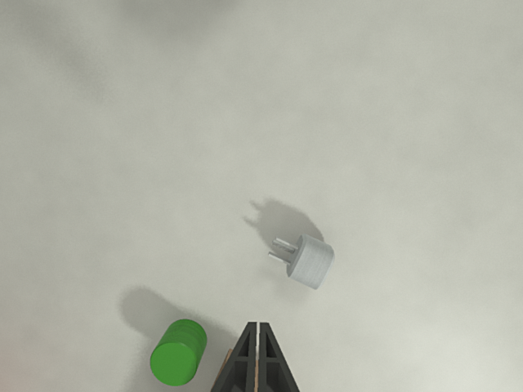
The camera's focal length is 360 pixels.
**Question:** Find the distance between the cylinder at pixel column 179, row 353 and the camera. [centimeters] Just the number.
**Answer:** 25.1

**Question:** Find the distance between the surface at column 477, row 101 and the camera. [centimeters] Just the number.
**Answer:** 25.4

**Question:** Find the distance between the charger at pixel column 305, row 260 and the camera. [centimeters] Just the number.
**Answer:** 24.0

